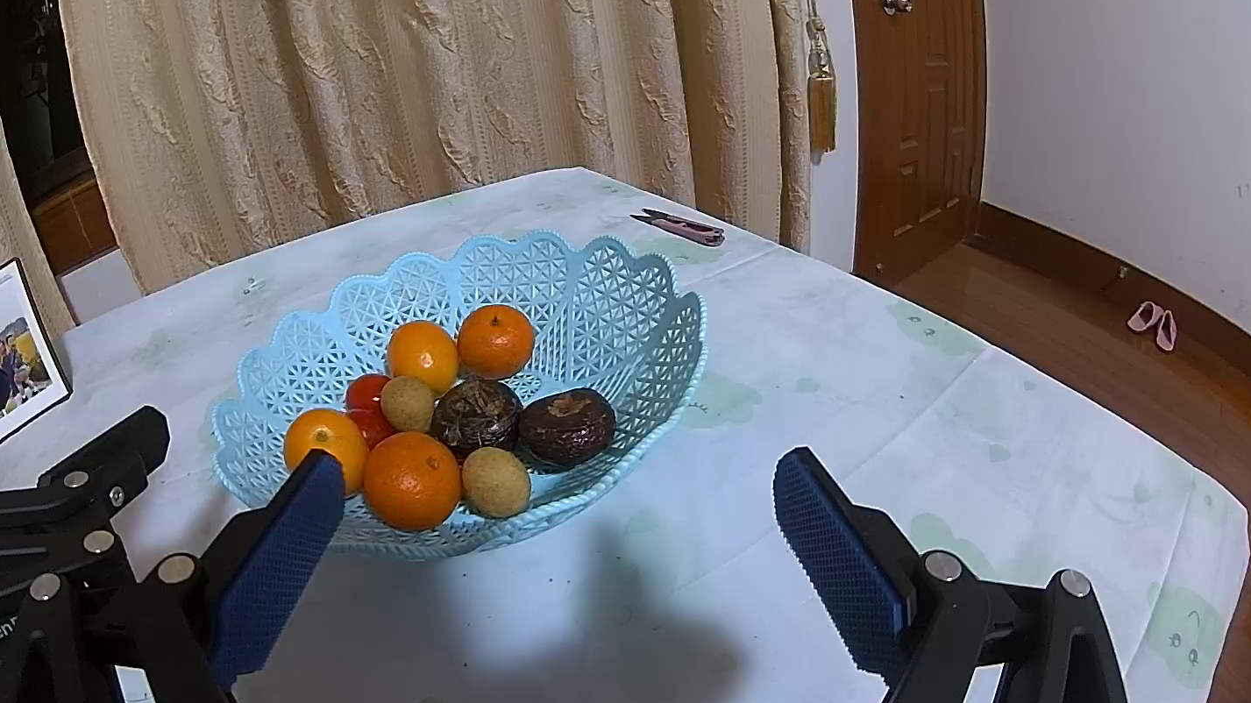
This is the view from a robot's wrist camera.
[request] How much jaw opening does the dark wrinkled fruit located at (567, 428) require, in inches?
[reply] 1.4in.
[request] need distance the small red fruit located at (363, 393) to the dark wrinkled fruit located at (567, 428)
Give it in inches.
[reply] 4.3in.
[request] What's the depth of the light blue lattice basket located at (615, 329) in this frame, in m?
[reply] 0.264m.
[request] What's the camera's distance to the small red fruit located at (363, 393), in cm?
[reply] 24.9cm.
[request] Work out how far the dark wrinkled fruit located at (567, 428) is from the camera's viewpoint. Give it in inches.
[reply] 7.9in.
